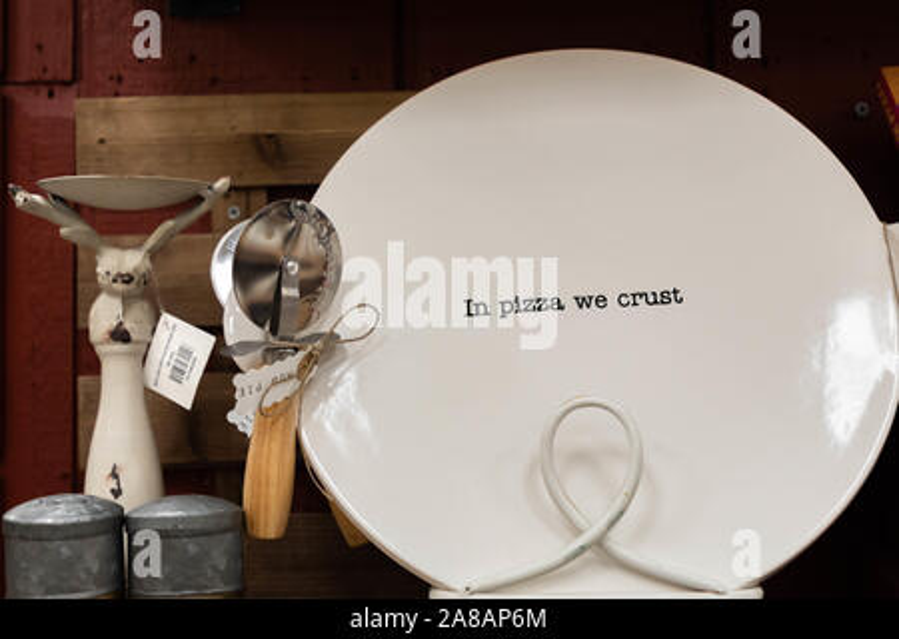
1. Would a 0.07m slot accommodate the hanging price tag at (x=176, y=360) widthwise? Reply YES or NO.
YES
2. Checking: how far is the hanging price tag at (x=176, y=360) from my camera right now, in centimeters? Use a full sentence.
From where the picture was taken, the hanging price tag at (x=176, y=360) is about 113.0cm away.
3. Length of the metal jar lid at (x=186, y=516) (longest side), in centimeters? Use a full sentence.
Based on the photo, the length of the metal jar lid at (x=186, y=516) is estimated at 7.3cm.
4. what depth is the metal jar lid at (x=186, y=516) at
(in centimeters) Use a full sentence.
From where the picture was taken, the metal jar lid at (x=186, y=516) is about 101.6cm away.
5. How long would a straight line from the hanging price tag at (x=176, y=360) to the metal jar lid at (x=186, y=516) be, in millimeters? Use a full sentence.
distance from the hanging price tag at (x=176, y=360) to the metal jar lid at (x=186, y=516) is roughly 150mm
